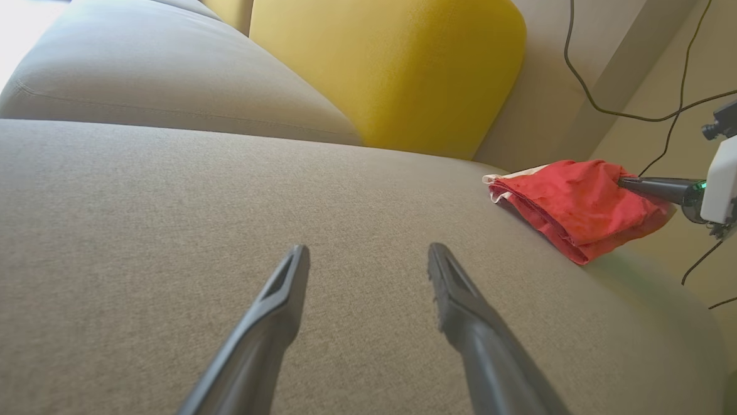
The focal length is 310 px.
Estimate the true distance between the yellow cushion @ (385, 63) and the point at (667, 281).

around 601 mm

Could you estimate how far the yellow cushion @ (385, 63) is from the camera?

around 628 mm

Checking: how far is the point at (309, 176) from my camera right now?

around 278 mm

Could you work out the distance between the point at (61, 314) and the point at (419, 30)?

around 633 mm

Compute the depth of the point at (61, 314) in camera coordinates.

around 116 mm

